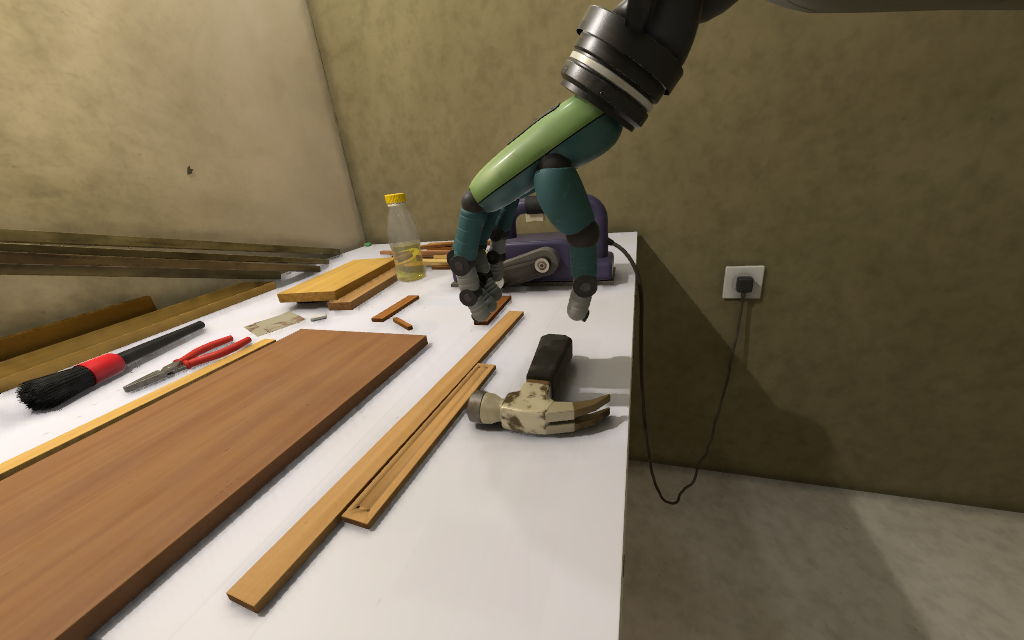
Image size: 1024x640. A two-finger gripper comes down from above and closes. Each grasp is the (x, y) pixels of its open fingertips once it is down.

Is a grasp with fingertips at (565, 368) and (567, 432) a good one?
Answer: No

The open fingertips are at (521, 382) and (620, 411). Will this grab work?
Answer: Yes

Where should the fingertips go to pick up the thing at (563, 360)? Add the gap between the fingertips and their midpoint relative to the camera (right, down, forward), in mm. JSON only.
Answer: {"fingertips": [[513, 365], [589, 387]], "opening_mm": 81, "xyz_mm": [33, 50, 339]}

